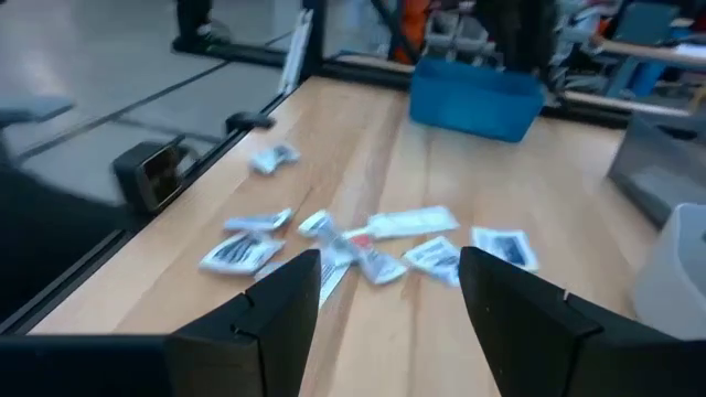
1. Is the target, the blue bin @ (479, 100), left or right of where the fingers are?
right
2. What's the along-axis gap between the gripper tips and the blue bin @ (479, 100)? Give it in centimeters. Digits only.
41.3
